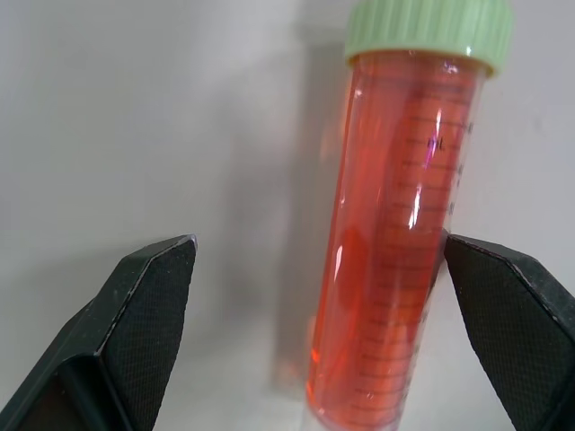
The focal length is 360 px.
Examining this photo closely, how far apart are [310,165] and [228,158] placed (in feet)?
0.08

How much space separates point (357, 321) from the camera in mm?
94

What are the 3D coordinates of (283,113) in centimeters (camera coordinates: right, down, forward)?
(-0.1, -3.0, 10.3)

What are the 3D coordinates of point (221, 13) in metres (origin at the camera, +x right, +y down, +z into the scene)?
(-0.018, -0.057, 0.099)

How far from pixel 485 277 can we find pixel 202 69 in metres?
0.09

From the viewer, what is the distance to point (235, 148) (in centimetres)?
10.6

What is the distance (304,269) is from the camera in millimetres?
112

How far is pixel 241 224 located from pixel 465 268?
6.4 cm

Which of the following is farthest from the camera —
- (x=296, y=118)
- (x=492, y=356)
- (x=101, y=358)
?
(x=296, y=118)

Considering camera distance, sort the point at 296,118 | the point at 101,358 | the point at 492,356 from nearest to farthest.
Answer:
the point at 101,358 → the point at 492,356 → the point at 296,118

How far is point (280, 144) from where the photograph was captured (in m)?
0.10

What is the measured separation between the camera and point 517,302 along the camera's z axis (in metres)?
0.07

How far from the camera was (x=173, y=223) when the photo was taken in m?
0.11

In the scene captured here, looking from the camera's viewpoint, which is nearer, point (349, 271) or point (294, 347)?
point (349, 271)

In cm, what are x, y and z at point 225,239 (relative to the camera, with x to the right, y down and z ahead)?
(-1.9, 0.7, 11.1)

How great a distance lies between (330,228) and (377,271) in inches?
0.96

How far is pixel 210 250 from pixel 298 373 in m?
0.05

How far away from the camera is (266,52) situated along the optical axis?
100 mm

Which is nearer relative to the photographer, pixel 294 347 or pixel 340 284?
pixel 340 284

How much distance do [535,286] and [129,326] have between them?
7.5 centimetres

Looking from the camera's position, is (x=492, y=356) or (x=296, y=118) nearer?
(x=492, y=356)

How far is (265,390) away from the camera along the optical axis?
12.2 cm

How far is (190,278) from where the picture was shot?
0.10m
